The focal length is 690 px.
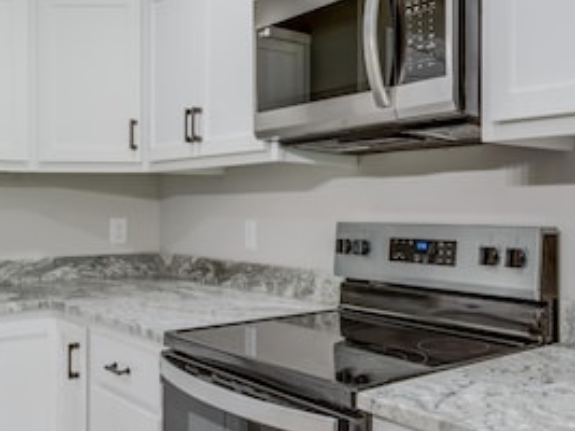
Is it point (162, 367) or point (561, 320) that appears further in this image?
point (162, 367)

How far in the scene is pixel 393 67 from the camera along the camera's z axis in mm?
1515

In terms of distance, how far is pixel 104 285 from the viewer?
9.92ft

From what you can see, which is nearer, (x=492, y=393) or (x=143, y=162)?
(x=492, y=393)

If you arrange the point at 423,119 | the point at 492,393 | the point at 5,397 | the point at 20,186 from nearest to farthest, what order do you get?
1. the point at 492,393
2. the point at 423,119
3. the point at 5,397
4. the point at 20,186

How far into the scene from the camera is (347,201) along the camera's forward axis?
7.35 ft

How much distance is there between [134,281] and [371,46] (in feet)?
6.52

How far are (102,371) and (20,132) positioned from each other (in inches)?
41.6

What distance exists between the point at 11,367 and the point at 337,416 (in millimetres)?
1601

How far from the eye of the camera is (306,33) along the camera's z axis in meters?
1.85

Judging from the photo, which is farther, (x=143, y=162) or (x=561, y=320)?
(x=143, y=162)

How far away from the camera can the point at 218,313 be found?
2.20m

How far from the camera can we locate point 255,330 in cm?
186

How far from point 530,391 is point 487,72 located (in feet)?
2.13

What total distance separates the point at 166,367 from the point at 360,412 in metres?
0.75

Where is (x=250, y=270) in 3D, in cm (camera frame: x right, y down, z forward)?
(-12, 21, 271)

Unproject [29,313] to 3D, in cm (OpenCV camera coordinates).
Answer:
(-85, 33, 254)

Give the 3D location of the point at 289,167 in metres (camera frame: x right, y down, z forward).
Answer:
(0.02, -0.17, 2.53)

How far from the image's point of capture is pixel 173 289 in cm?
279

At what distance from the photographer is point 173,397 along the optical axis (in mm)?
1830

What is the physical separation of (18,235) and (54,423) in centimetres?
90

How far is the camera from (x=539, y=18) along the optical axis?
1.27 meters

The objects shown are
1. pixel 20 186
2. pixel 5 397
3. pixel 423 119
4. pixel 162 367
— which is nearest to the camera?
pixel 423 119
